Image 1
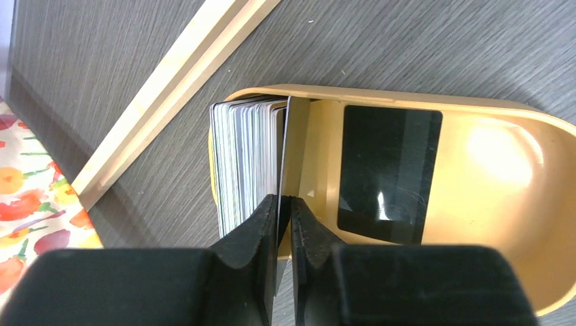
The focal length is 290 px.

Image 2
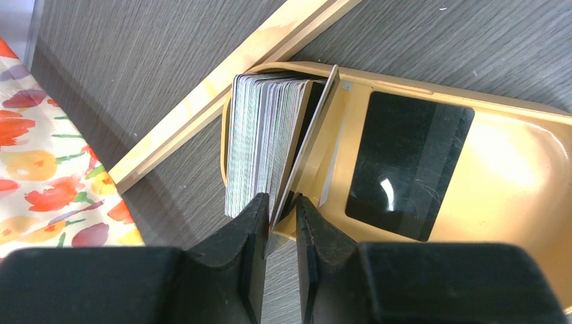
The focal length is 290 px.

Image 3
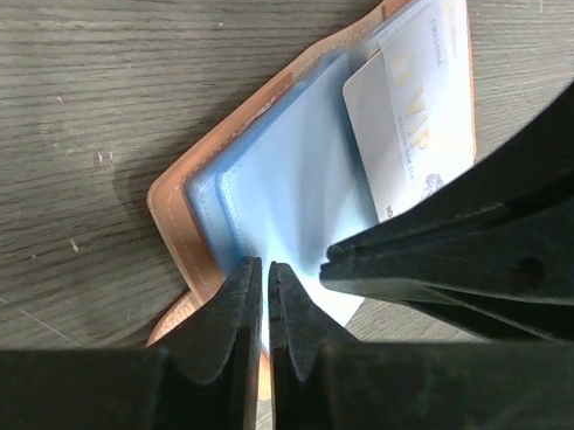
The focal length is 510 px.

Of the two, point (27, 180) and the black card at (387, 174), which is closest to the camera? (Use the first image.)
the black card at (387, 174)
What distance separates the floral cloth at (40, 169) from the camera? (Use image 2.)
Maybe 9.2 inches.
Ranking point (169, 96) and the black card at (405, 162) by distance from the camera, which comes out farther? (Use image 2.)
Point (169, 96), by depth.
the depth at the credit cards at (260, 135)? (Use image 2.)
I'd say 5.9 inches.
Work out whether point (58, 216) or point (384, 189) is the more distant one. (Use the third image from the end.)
Farther: point (58, 216)
